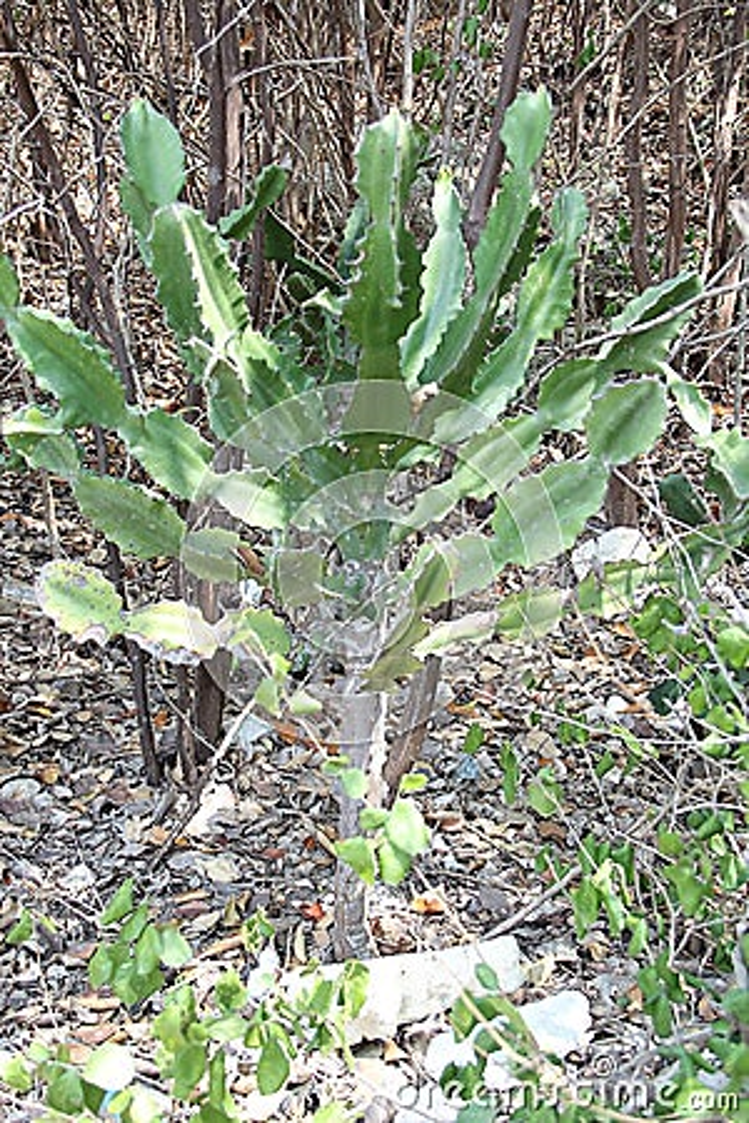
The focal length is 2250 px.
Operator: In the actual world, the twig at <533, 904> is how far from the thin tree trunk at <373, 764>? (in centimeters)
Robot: About 26.8 cm apart.
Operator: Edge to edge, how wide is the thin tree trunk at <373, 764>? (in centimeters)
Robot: 4.6 cm wide.
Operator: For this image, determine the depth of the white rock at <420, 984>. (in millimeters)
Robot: Depth: 2633 mm.
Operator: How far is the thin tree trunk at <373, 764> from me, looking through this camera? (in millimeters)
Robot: Approximately 2586 mm.
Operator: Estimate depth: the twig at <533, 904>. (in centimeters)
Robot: The camera is 243.4 cm from the twig at <533, 904>.
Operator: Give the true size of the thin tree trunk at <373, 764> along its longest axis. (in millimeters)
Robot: It comes to about 379 mm.
